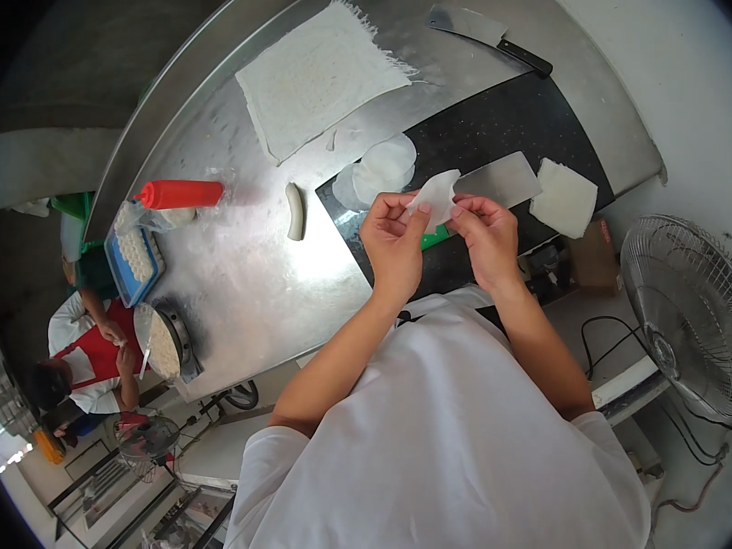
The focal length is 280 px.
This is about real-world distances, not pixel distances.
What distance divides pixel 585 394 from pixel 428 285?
1.120 feet

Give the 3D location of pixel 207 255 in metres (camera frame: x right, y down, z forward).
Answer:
(-0.440, -0.054, 0.692)

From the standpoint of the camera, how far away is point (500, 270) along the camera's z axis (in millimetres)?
299

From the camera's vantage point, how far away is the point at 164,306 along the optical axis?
0.785 metres

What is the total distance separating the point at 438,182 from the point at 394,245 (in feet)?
0.297

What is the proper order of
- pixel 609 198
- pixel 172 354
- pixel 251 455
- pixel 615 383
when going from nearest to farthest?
pixel 251 455 < pixel 609 198 < pixel 615 383 < pixel 172 354

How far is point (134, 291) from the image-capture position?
72.4 cm

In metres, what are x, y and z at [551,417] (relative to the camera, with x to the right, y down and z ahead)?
(0.166, 0.129, 0.188)

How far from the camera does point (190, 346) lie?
0.799 metres

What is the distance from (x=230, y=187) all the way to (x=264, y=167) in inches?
4.41

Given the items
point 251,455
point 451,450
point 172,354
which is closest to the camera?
point 451,450

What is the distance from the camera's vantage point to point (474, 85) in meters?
0.433

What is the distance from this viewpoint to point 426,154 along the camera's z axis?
47.7cm

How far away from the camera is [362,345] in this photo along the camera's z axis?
1.101 feet

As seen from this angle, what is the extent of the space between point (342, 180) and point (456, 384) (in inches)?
16.64

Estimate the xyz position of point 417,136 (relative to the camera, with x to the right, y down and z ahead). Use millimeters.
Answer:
(92, -258, 473)

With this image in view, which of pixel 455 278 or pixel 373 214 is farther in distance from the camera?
pixel 455 278

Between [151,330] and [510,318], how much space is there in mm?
1033

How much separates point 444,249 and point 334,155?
29.4cm

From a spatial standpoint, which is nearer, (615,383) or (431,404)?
(431,404)

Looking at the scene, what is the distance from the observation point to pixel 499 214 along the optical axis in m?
0.315

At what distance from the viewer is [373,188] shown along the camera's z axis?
51.5 cm
